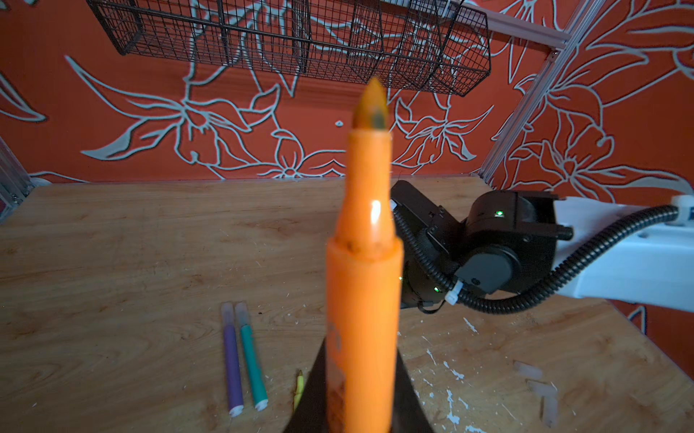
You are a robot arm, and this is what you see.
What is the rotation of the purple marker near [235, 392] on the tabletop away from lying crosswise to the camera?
Around 66 degrees.

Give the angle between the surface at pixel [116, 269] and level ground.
Around 0 degrees.

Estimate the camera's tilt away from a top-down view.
Around 48 degrees.

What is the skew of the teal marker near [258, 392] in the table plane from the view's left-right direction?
Around 62 degrees.

